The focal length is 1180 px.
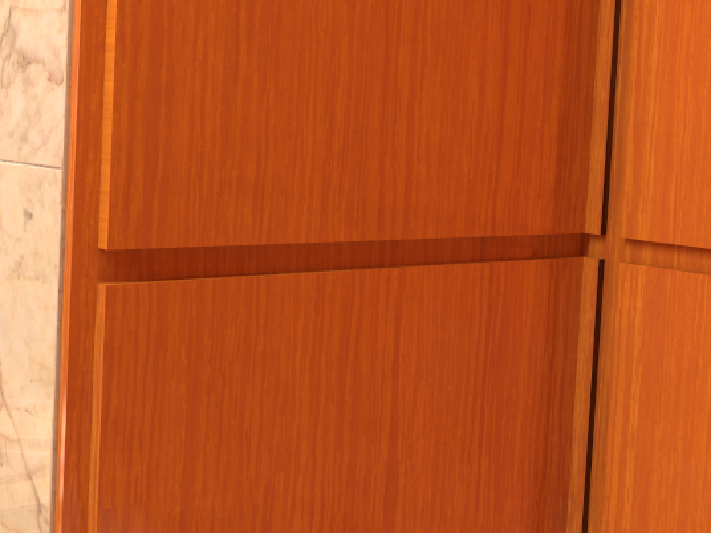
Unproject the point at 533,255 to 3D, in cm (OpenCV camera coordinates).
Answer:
(36, -2, 233)

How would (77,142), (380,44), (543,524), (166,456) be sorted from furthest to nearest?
(543,524)
(380,44)
(166,456)
(77,142)

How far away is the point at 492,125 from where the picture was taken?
7.11 feet

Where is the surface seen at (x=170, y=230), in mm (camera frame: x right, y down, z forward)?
(-267, -54, 1752)

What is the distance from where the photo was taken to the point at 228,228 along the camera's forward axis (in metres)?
1.82

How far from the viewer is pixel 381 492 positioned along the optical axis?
6.87 ft

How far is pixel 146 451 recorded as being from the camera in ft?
5.82

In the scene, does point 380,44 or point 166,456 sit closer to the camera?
point 166,456

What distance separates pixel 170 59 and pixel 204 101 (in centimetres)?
8

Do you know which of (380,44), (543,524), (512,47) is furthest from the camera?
(543,524)

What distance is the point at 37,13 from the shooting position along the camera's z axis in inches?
67.9

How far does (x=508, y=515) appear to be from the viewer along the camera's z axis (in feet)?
7.64

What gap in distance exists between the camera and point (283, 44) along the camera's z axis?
1838 mm

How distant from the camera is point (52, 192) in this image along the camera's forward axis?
5.60 ft

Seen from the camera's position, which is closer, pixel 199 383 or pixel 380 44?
pixel 199 383

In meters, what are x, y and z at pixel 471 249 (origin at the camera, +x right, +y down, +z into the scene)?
(0.22, -0.03, 2.21)

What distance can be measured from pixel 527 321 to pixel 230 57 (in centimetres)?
85

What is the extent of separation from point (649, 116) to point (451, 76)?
439mm

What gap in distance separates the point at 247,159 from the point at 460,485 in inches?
31.2

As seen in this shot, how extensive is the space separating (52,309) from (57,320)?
0.02 m

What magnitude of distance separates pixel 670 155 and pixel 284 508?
3.20 ft

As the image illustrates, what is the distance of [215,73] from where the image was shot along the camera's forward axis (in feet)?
5.80

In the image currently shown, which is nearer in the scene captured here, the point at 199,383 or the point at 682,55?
the point at 199,383
